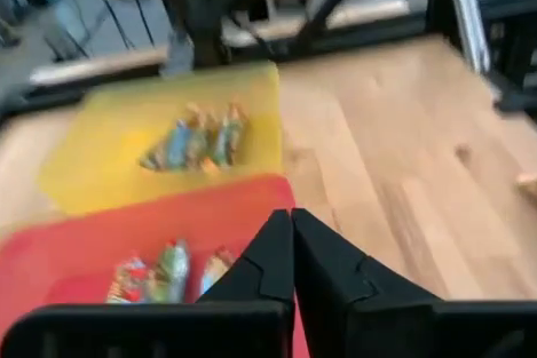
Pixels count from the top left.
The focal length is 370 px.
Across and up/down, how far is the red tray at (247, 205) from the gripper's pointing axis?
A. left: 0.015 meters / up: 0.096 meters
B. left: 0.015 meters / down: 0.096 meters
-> B. left: 0.015 meters / down: 0.096 meters
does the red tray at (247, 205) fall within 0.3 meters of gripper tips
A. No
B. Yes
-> B. Yes
